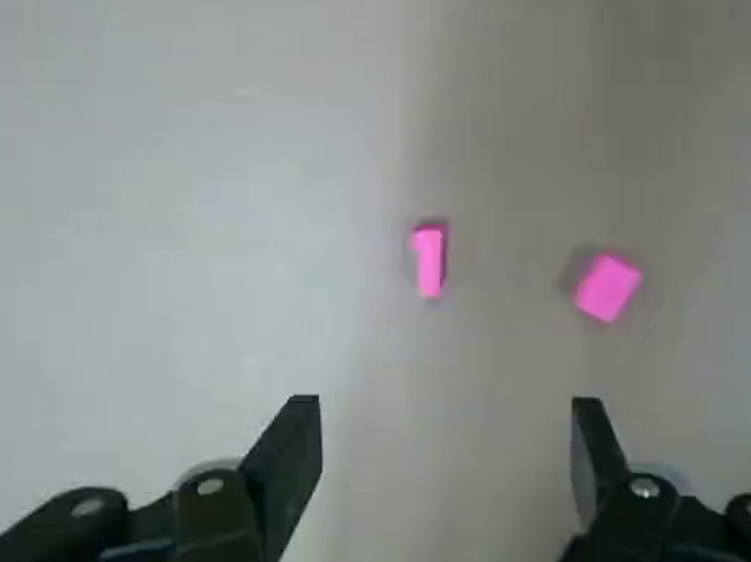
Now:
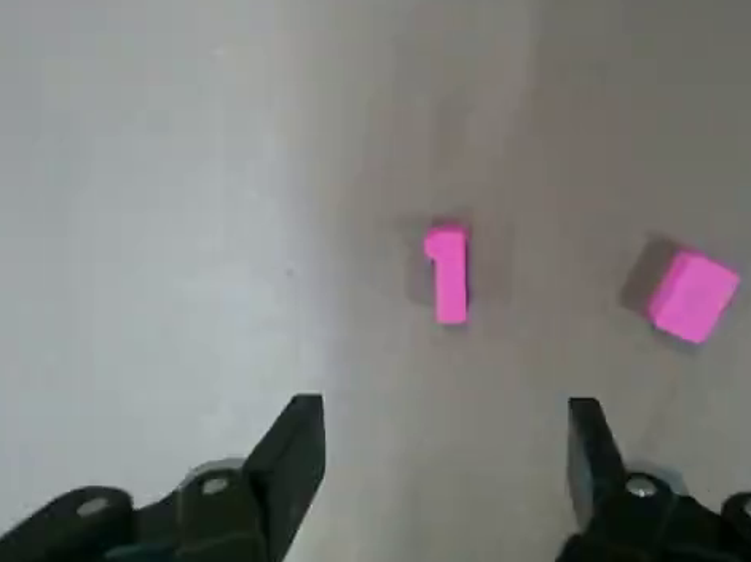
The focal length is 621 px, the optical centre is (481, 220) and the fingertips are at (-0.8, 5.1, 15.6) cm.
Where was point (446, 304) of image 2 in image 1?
[425, 287]
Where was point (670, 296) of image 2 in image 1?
[590, 287]
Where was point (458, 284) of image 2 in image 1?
[435, 271]
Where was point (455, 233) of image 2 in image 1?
[433, 232]
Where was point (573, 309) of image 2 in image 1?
[519, 294]
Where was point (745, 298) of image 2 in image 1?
[647, 291]
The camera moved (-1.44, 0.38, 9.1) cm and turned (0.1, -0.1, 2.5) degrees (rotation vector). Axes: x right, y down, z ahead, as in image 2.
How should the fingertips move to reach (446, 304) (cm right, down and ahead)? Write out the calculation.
Match in image 1: (425, 287)
Lens distortion: small
Corrected for the turn = (425, 287) rotated by (-0.1, 0.1, -2.5) degrees = (429, 290)
Disparity in x = 429 - 446 = -17 px
Pixels from centre = 429 - 481 = -52 px
Depth = (focal length * move right - pixels from centre * move ahead) / disparity = (621 * (-1.44) - (-52) * 9.1) / (-17) = (-894.24 - (-473.2)) / (-17) = -421.04 / (-17) = 24.8 cm
Right of the camera = (x - centre x) * depth / focal length = (446 - 481) * 24.8 / 621 = -1.4 cm
Down from the camera = (y - centre y) * depth / focal length = (304 - 220) * 24.8 / 621 = 3.4 cm
Offset = (right, down, depth) - fingertips = (-1.4, 3.4, 24.8) - (-0.8, 5.1, 15.6) = (-0.6, -1.7, 9.2) cm
Between the fingers? no
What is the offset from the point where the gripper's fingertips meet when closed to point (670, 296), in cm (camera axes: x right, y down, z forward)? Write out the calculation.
Match in image 1: (590, 287)
Lens distortion: small
Corrected for the turn = (590, 287) rotated by (-0.1, 0.1, -2.5) degrees = (594, 283)
Disparity in x = 594 - 670 = -76 px
Pixels from centre = 594 - 481 = 113 px
Depth = (focal length * move right - pixels from centre * move ahead) / disparity = (621 * (-1.44) - 113 * 9.1) / (-76) = (-894.24 - 1028.3) / (-76) = -1922.54 / (-76) = 25.3 cm
Right of the camera = (x - centre x) * depth / focal length = (670 - 481) * 25.3 / 621 = 7.7 cm
Down from the camera = (y - centre y) * depth / focal length = (296 - 220) * 25.3 / 621 = 3.1 cm
Offset = (right, down, depth) - fingertips = (7.7, 3.1, 25.3) - (-0.8, 5.1, 15.6) = (8.5, -2.0, 9.7) cm
Between the fingers? no
